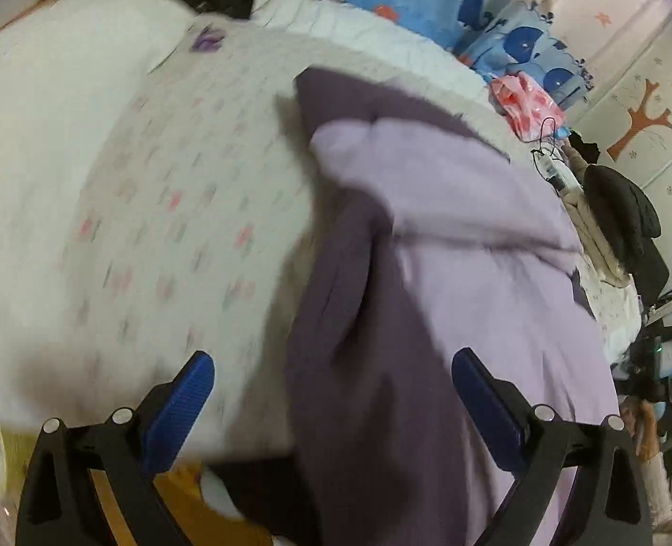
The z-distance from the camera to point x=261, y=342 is 16cm.
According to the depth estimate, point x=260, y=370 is 15cm from the camera.
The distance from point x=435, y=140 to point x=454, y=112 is 45cm.
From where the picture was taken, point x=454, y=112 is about 59cm away.
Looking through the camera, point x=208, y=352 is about 14cm away.
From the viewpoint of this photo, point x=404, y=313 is 17cm away.
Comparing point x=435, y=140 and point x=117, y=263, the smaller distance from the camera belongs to point x=117, y=263.
